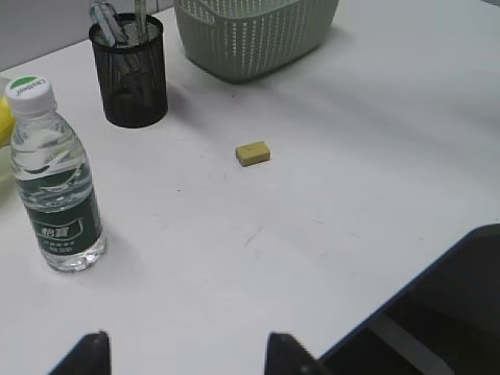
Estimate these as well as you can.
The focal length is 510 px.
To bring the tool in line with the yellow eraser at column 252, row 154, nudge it right.
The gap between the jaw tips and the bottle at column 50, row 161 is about 0.277 m.
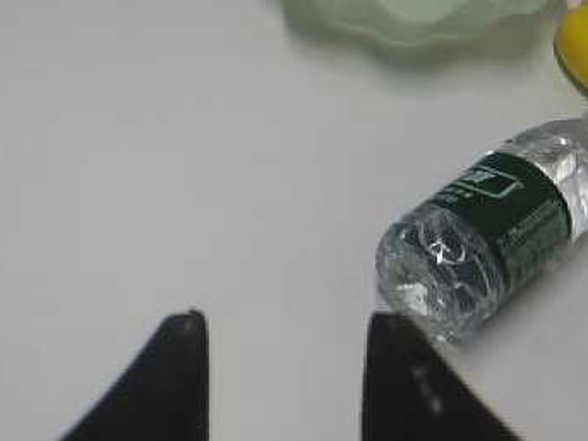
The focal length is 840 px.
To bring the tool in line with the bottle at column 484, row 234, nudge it right.
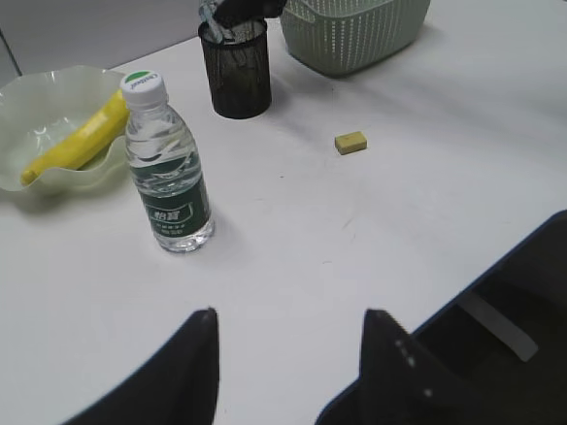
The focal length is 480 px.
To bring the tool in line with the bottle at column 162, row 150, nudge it left.
